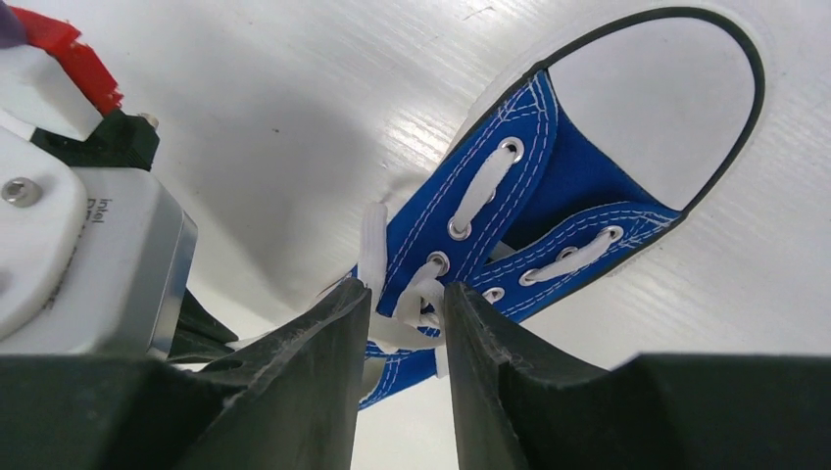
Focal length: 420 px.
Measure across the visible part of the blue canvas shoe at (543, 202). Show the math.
Real span ≈ 8.8 cm
Opposite edges: (479, 102), (593, 279)
Span in pixels = √((593 - 479)² + (279 - 102)²) = 211 px
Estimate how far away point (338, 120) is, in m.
0.21
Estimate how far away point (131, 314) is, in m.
0.08
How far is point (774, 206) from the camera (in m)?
0.17
